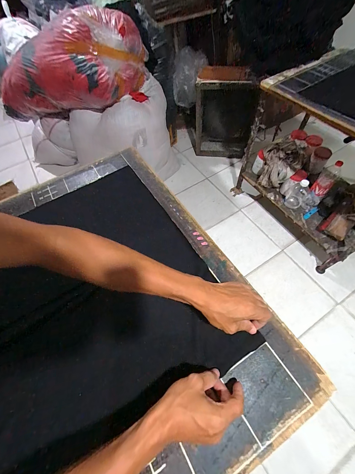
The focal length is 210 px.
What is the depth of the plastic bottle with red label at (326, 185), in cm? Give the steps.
Opposite edges: (342, 161), (312, 201)
Physical span ≈ 28.1 cm
Apparent span = √((342 − 312)² + (201 − 161)²) = 50 px
Distance from the camera = focal length × physical span / apparent span = 210 × 28.1 / 50 = 118.0 cm
